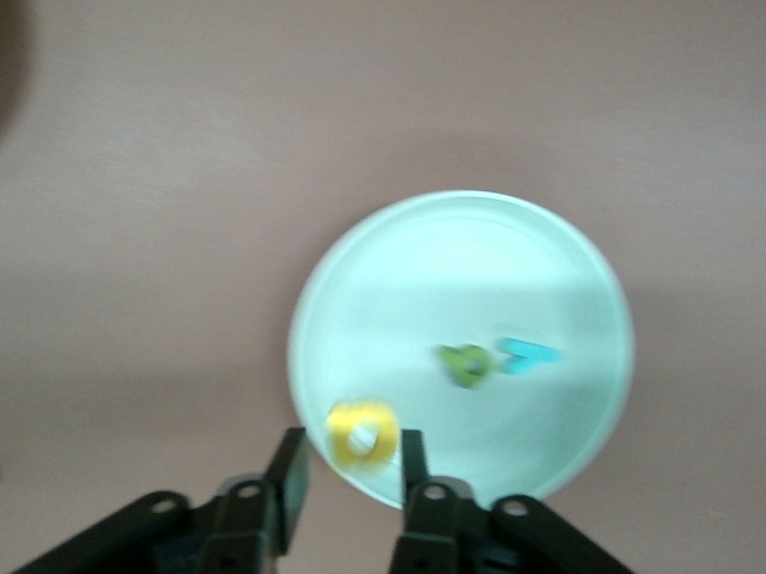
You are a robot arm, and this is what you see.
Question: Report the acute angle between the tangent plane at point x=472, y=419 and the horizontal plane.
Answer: about 0 deg

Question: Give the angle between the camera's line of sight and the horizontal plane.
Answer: about 82 deg

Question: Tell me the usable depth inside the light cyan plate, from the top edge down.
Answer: about 0.9 inches

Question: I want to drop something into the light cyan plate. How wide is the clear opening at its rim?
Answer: about 7.4 inches

